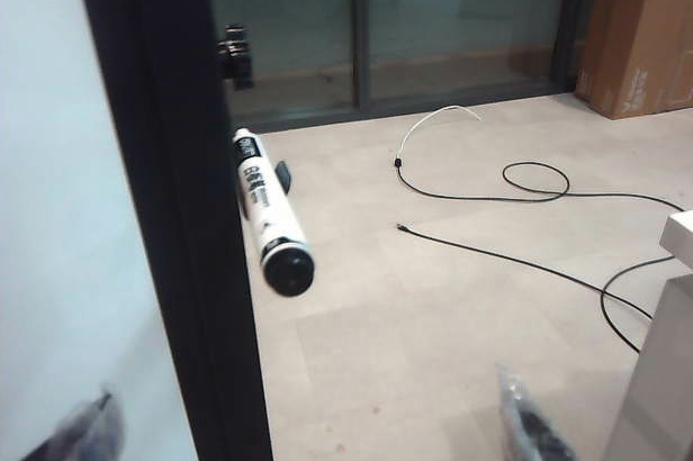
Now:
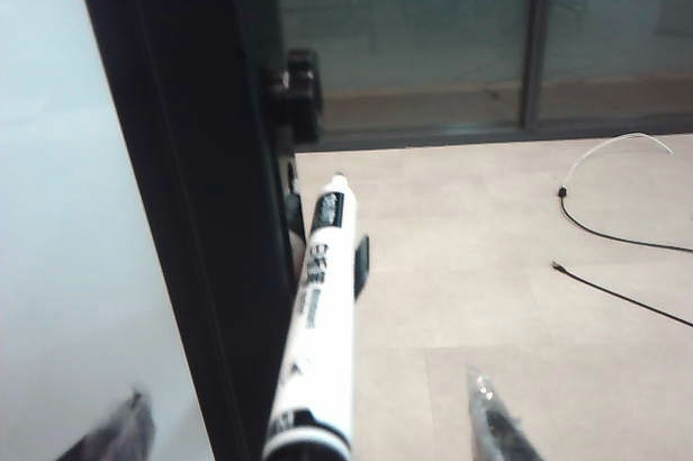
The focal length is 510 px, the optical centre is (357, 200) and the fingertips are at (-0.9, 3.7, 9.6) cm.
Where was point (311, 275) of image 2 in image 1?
[254, 183]
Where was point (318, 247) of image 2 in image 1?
[251, 168]
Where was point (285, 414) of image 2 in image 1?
[271, 241]
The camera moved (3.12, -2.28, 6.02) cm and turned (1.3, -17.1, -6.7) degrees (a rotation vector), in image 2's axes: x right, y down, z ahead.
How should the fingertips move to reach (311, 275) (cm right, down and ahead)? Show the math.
In image 1: (254, 183)
Lens distortion: small
Without the rotation = (254, 183) rotated by (-1.3, 17.1, 6.7) degrees = (409, 192)
Parallax in x = 409 - 311 = 98 px
Pixels from centre = 409 - 357 = 52 px
Depth = (focal length * move right - pixels from centre * move ahead) / parallax = (510 * 3.12 - 52 * 6.02) / 98 = (1591.2 - 313.04) / 98 = 1278.16 / 98 = 13.0 cm
Right of the camera = (x - centre x) * depth / focal length = (311 - 357) * 13.0 / 510 = -1.2 cm
Down from the camera = (y - centre y) * depth / focal length = (275 - 200) * 13.0 / 510 = 1.9 cm
Offset = (right, down, depth) - fingertips = (-1.2, 1.9, 13.0) - (-0.9, 3.7, 9.6) = (-0.3, -1.8, 3.4) cm
Between the fingers? no
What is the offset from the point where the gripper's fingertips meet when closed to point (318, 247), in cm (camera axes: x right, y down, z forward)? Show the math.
In image 1: (251, 168)
Lens distortion: small
Without the rotation = (251, 168) rotated by (-1.3, 17.1, 6.7) degrees = (408, 177)
Parallax in x = 408 - 318 = 90 px
Pixels from centre = 408 - 357 = 51 px
Depth = (focal length * move right - pixels from centre * move ahead) / parallax = (510 * 3.12 - 51 * 6.02) / 90 = (1591.2 - 307.02) / 90 = 1284.18 / 90 = 14.3 cm
Right of the camera = (x - centre x) * depth / focal length = (318 - 357) * 14.3 / 510 = -1.1 cm
Down from the camera = (y - centre y) * depth / focal length = (247 - 200) * 14.3 / 510 = 1.3 cm
Offset = (right, down, depth) - fingertips = (-1.1, 1.3, 14.3) - (-0.9, 3.7, 9.6) = (-0.2, -2.4, 4.7) cm
Between the fingers? no
